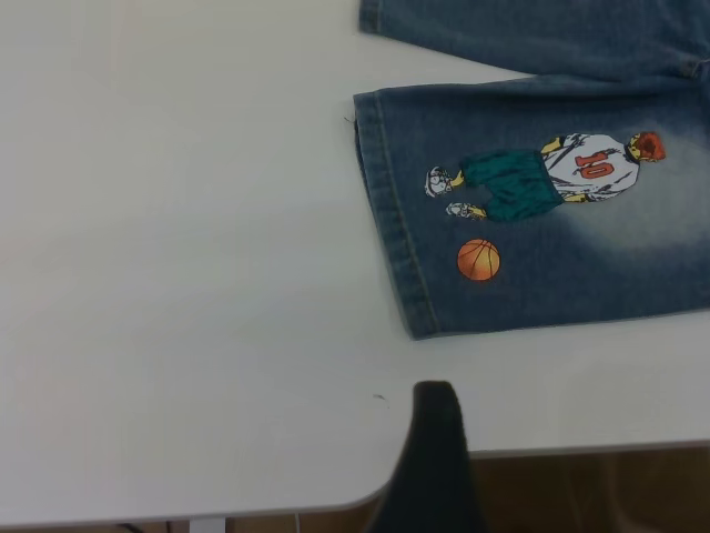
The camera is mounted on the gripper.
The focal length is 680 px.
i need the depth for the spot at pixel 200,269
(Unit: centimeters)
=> 42.8 centimeters
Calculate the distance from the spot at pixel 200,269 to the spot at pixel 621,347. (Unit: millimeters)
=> 259 millimeters
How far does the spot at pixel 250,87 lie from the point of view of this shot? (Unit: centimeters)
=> 50.9 centimeters
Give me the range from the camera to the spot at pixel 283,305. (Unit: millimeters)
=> 414 millimeters
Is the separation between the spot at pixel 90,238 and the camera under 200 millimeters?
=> no
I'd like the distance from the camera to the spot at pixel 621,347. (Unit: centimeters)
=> 39.9 centimeters
